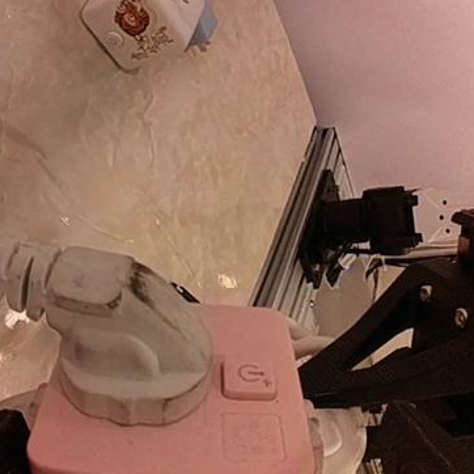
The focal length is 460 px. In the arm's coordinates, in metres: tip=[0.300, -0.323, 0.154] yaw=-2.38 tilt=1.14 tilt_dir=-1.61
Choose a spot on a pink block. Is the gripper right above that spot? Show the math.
Pink block: at (236, 458)
Spot straight below the gripper: (203, 434)
Offset right in the image ≈ -0.009 m, after correcting for the viewing angle (in raw pixels, the point is right of the landing spot)
Offset up in the image ≈ -0.001 m
Image right, in the arm's axes = (cos(yaw), sin(yaw)) = (cos(-2.38), sin(-2.38)) = (-0.724, -0.690)
Image up, in the arm's axes = (-sin(yaw), cos(yaw)) = (0.690, -0.724)
Move = offset right × image right + offset up × image up = -0.009 × (-0.724, -0.690) + (-0.001) × (0.690, -0.724) = (0.006, 0.007) m
Goal = tip + move = (0.300, -0.323) + (0.006, 0.007) = (0.306, -0.316) m
Length of the move = √(0.006² + 0.007²) = 0.009 m
Lined up (within 0.02 m)? 0.009 < 0.02, so yes
